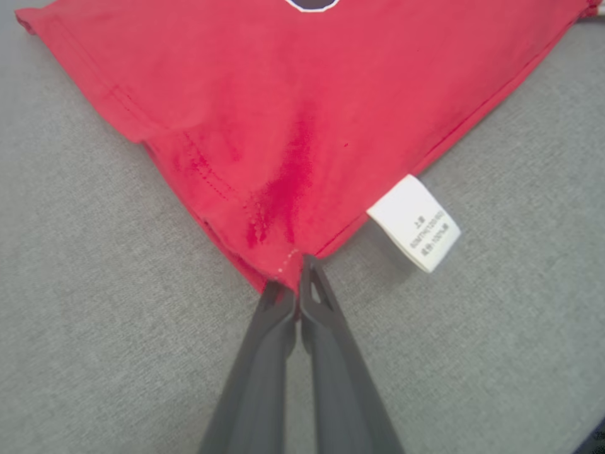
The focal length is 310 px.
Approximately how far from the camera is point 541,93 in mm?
175

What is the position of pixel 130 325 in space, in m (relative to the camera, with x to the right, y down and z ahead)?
(-0.073, 0.042, 0.128)

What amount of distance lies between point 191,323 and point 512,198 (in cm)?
16.2

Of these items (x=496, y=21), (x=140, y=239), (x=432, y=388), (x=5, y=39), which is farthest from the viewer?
(x=5, y=39)

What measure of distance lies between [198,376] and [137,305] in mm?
41

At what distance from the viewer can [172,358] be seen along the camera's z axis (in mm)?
124

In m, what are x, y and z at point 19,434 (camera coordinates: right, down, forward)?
(-0.113, 0.083, 0.113)

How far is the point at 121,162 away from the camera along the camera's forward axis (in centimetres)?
16.0

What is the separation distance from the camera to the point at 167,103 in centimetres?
16.0

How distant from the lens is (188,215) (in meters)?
0.146

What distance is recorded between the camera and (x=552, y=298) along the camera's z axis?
0.433ft

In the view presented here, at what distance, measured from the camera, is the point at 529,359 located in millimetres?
123

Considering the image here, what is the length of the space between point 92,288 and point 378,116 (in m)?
0.155

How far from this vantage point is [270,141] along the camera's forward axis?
15.0 centimetres

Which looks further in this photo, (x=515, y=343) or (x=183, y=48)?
(x=183, y=48)

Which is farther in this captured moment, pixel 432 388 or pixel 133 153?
pixel 133 153

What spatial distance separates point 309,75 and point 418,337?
0.461 feet

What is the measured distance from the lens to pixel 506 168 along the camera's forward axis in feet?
0.515

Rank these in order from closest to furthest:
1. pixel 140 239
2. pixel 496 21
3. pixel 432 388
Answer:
pixel 432 388, pixel 140 239, pixel 496 21

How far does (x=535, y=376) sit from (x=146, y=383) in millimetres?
158

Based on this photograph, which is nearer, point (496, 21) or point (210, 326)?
point (210, 326)

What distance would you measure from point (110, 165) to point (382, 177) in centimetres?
13.7

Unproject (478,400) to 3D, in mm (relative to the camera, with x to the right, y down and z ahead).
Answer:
(70, 69, 118)
